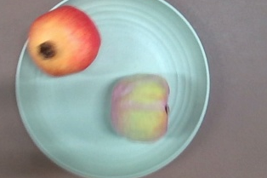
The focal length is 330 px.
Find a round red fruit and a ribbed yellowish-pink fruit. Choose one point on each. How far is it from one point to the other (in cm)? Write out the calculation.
Round red fruit: at (64, 40), depth ~ 31.2 cm
Ribbed yellowish-pink fruit: at (139, 106), depth ~ 33.9 cm
Offset in the image plane ~ 9.8 cm
Depth offset = 33.9 - 31.2 = 2.7 cm
Straight-line distance = sqrt(offset in the image plane**2 + depth offset**2) = sqrt(9.8**2 + 2.7**2) = 10.2 cm
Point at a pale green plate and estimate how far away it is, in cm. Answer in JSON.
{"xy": [67, 136], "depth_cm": 42.1}
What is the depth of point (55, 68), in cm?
33.0
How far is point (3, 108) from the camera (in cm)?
43.0
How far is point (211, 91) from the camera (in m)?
0.40
